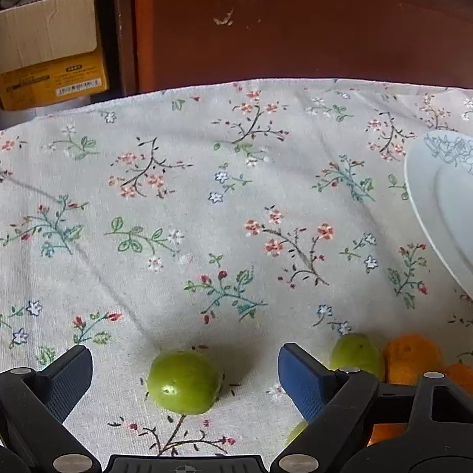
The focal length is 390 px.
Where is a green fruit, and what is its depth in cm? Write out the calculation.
Pixel: (184, 383)
Edge pixels: (149, 370), (218, 393)
Span in pixels = √((218 - 149)² + (393 - 370)²) = 73 px
Physical span ≈ 3.1 cm
Depth = focal length × physical span / span in pixels = 390 × 3.1 / 73 = 16.6 cm
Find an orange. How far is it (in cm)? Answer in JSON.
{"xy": [411, 357], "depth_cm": 15.9}
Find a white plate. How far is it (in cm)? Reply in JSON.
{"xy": [459, 180], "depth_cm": 25.7}
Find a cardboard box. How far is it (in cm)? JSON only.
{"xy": [44, 52], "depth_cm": 33.6}
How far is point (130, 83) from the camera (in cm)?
28.2
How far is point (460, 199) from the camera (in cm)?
24.5
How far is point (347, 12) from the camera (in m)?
0.243
